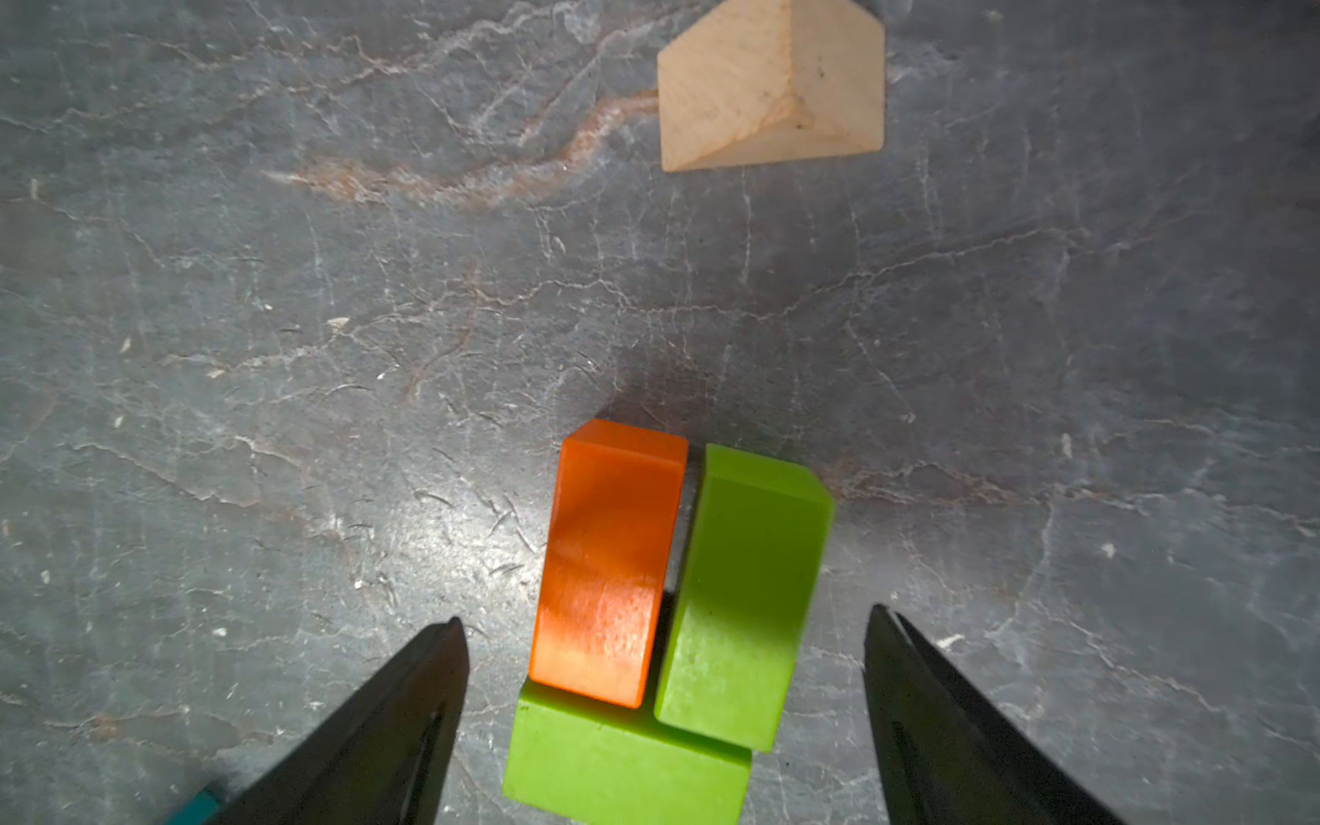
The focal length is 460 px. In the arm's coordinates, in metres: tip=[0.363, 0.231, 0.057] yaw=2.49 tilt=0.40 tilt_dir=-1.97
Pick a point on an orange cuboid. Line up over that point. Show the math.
Orange cuboid: at (606, 565)
Spot straight below the gripper: (676, 650)
Gap right in the picture ~ -0.016 m
Gap up in the picture ~ 0.016 m
Picture right, in the arm's axes = (cos(yaw), sin(yaw)) = (cos(2.49), sin(2.49)) = (-0.795, 0.606)
Picture up, in the arm's axes = (-sin(yaw), cos(yaw)) = (-0.606, -0.795)
Move = gap right * picture right + gap up * picture up = -0.016 * (-0.795, 0.606) + 0.016 * (-0.606, -0.795) = (0.003, -0.022) m
Target = tip + move = (0.363, 0.231) + (0.003, -0.022) = (0.366, 0.209) m
Distance to move = sqrt(0.003**2 + (-0.022)**2) = 0.022 m
Lined up already (within 0.02 m)? 0.022 >= 0.02, so no
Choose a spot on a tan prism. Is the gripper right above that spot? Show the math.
Tan prism: at (771, 87)
Spot straight below the gripper: (676, 650)
Gap right in the picture ~ 0.019 m
Gap up in the picture ~ 0.113 m
Picture right, in the arm's axes = (cos(yaw), sin(yaw)) = (cos(2.49), sin(2.49)) = (-0.795, 0.606)
Picture up, in the arm's axes = (-sin(yaw), cos(yaw)) = (-0.606, -0.795)
Move = gap right * picture right + gap up * picture up = 0.019 * (-0.795, 0.606) + 0.113 * (-0.606, -0.795) = (-0.084, -0.078) m
Target = tip + move = (0.363, 0.231) + (-0.084, -0.078) = (0.279, 0.153) m
Distance to move = sqrt((-0.084)**2 + (-0.078)**2) = 0.115 m
Lined up (within 0.02 m)? 0.115 >= 0.02, so no
